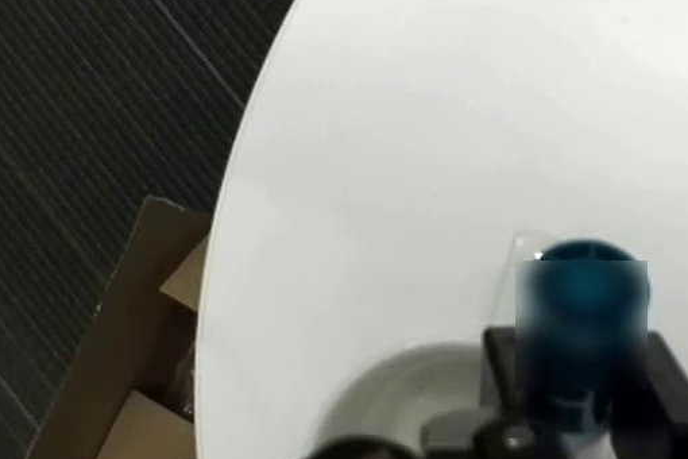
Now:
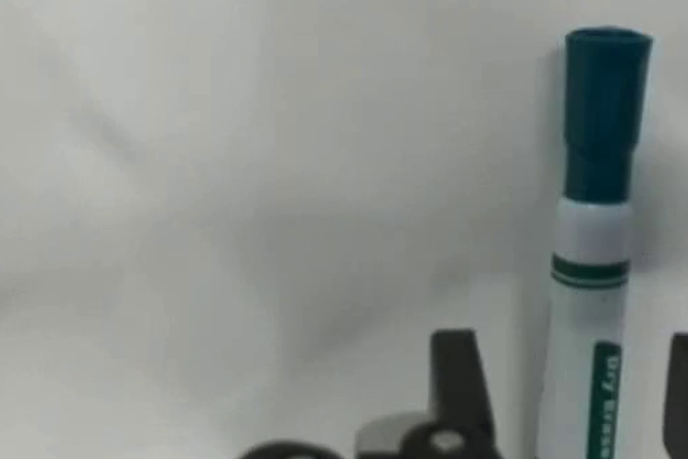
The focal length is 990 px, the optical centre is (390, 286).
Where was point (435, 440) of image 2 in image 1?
on the gripper
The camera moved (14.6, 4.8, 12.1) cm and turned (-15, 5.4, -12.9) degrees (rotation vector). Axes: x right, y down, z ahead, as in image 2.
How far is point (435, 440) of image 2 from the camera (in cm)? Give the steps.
Match in image 1: it moves with the camera, so can't triangulate
Estimated depth ≈ 12.7 cm
